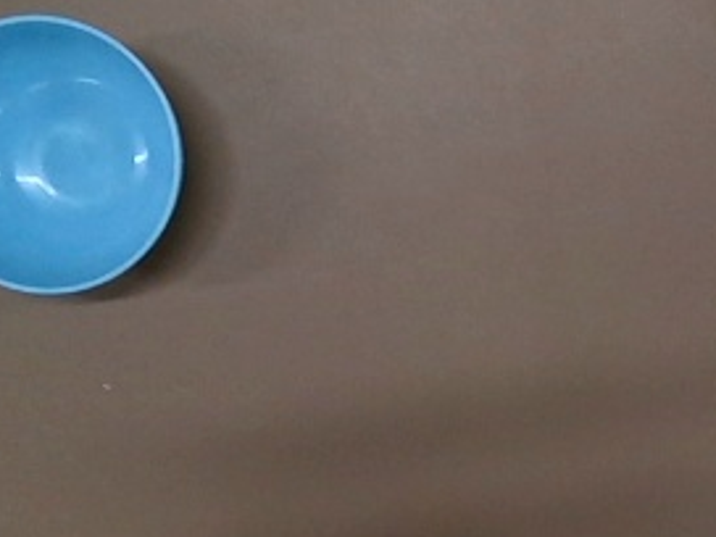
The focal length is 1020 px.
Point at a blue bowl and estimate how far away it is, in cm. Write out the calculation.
Position in the image: (40, 132)
Opposite edges: (42, 17), (42, 293)
Span in the image = 293 - 17 = 276 px
Real span: about 13.7 cm
Depth = focal length * real span / span in the image = 1020 * 13.7 / 276 = 50.6 cm
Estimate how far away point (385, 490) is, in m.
0.569
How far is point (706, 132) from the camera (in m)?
0.550
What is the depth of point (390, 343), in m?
0.559
